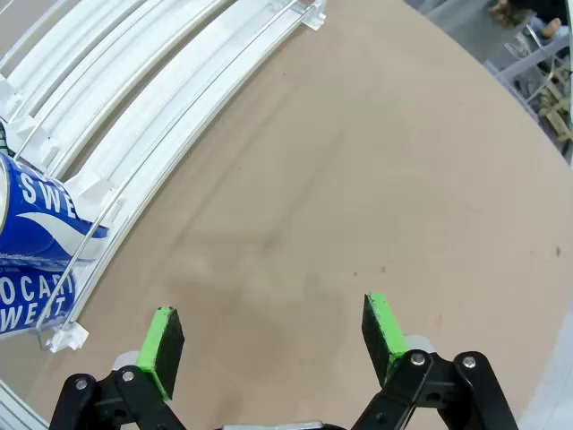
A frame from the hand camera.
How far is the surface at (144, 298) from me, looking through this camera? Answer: 228 millimeters
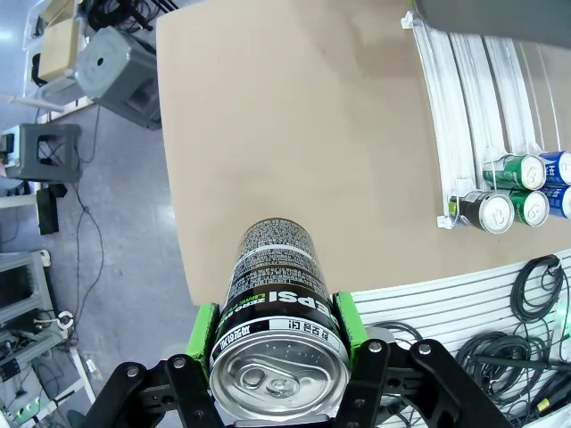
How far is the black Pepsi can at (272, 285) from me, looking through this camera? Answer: 139 millimeters
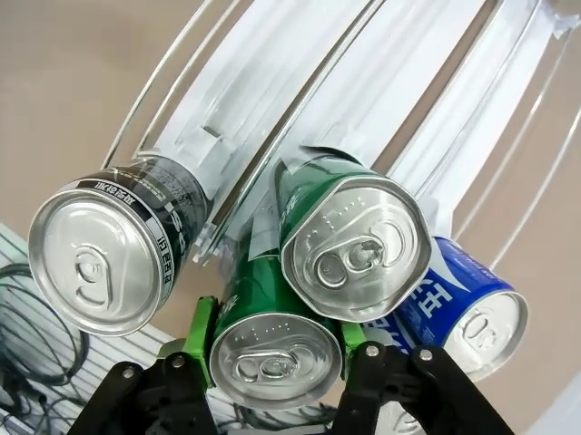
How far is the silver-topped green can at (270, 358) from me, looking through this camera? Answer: 117 millimeters
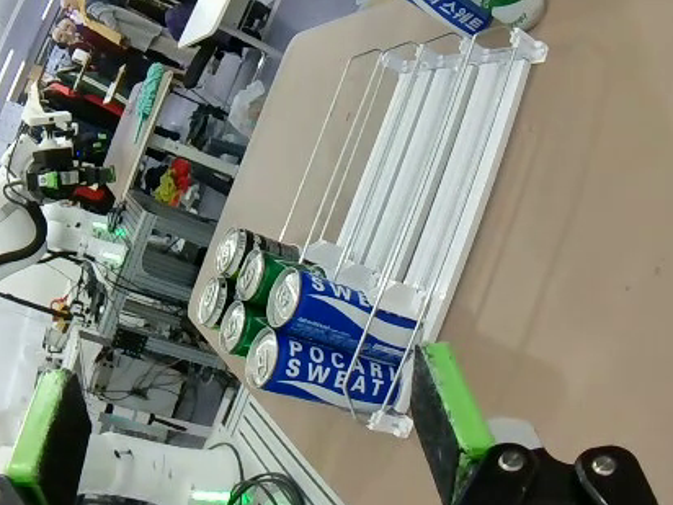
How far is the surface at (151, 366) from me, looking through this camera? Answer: 3241 millimeters
